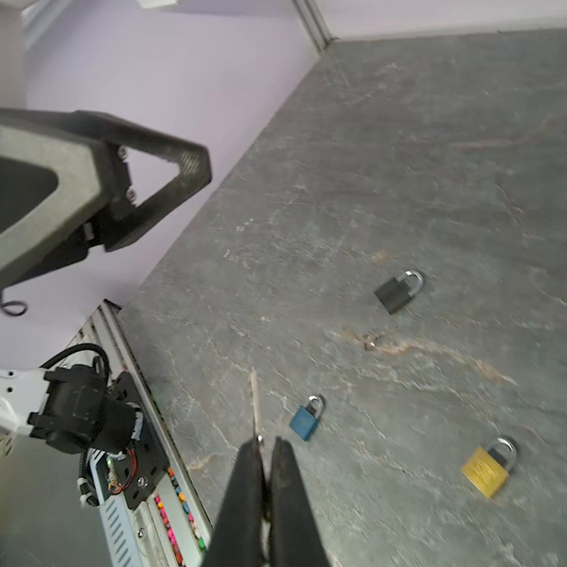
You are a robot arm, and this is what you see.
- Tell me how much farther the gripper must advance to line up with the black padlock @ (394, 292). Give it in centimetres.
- around 28.6 cm
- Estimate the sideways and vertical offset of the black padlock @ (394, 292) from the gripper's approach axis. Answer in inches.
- 5.9 in to the right / 5.4 in down
